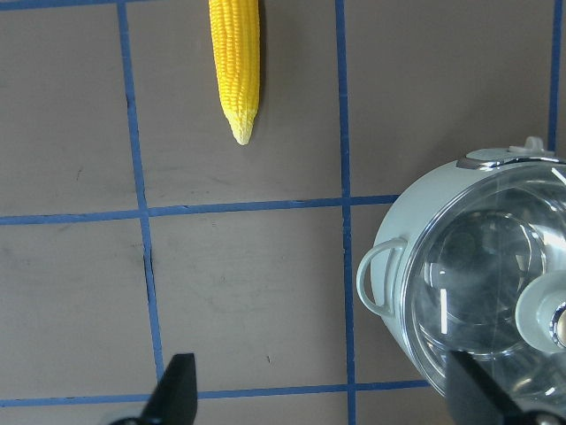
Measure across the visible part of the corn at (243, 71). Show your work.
Real size ≈ 4.8 cm
Endpoints: (216, 73), (261, 70)
Size in pixels = √((261 - 216)² + (73 - 70)²) = 45 px
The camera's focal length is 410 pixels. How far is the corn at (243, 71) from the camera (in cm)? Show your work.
Distance = focal length × real size / size in pixels = 410 × 4.8 / 45 = 43.7 cm
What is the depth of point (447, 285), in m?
0.45
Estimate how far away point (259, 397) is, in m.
0.52
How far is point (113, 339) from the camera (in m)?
0.51
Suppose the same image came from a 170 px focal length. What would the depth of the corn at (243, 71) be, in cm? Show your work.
Distance = focal length × real size / size in pixels = 170 × 4.8 / 45 = 18.1 cm
